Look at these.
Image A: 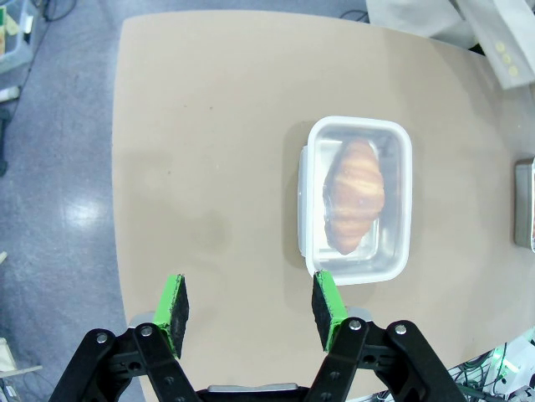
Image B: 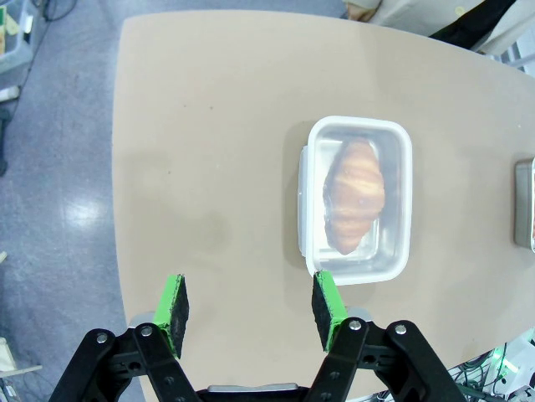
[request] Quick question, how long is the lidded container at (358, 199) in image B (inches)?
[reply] 8.2 inches.
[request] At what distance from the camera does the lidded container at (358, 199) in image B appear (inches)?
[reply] 15.0 inches.
